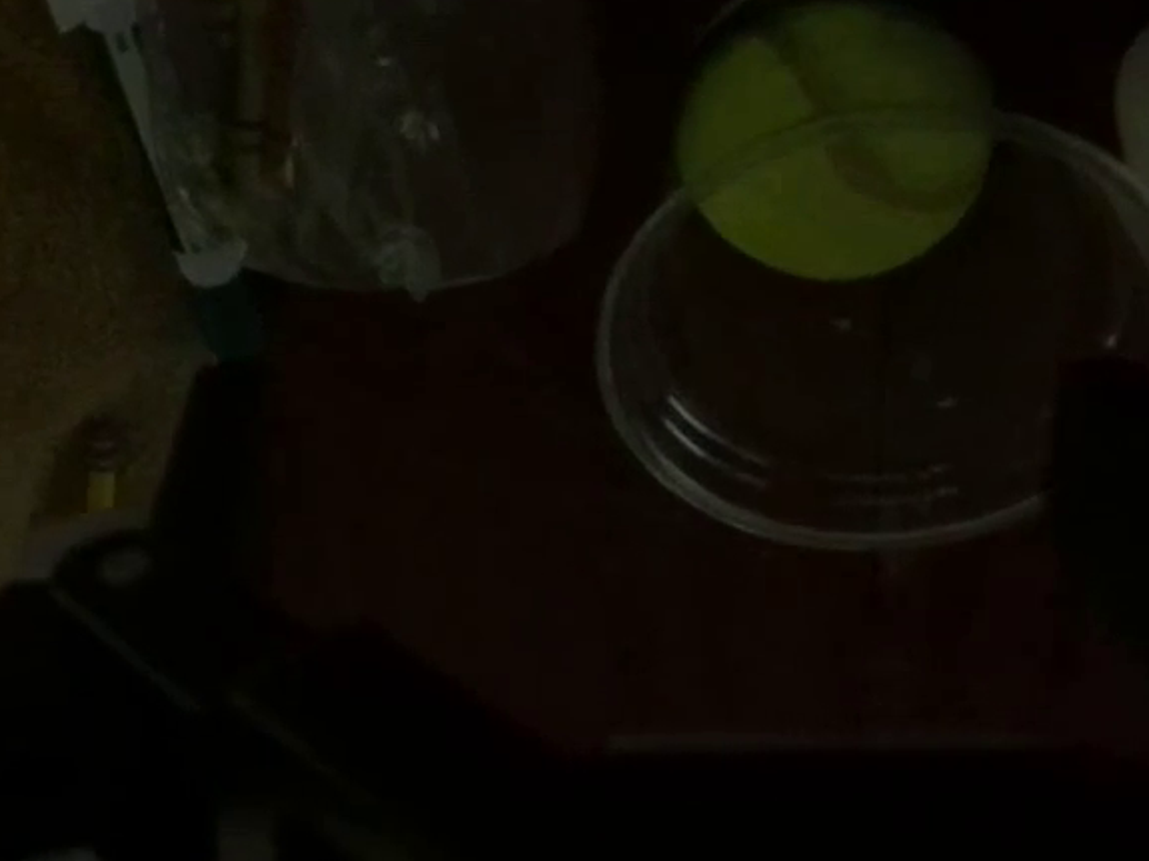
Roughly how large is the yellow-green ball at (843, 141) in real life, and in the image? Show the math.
Actual span ≈ 5.8 cm
Endpoints: (676, 141), (990, 141)
Span in the image = 990 − 676 = 314 px
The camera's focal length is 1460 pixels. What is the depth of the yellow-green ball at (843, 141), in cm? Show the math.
Distance from the camera = focal length × actual span / span in the image = 1460 × 5.8 / 314 = 27.0 cm
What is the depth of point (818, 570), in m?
0.419
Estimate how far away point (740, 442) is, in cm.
28.5
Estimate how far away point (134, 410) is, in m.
0.416
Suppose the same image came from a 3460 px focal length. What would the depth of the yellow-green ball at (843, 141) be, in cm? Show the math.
Distance from the camera = focal length × actual span / span in the image = 3460 × 5.8 / 314 = 63.9 cm
